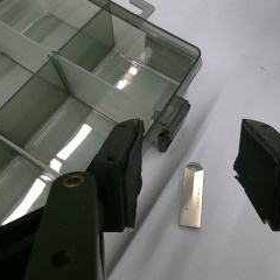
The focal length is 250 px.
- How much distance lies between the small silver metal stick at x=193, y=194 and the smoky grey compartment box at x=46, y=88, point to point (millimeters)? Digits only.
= 104
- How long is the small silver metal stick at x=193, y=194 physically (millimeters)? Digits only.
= 38
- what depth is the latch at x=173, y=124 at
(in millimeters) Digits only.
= 136
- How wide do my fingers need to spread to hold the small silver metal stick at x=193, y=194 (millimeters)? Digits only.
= 13
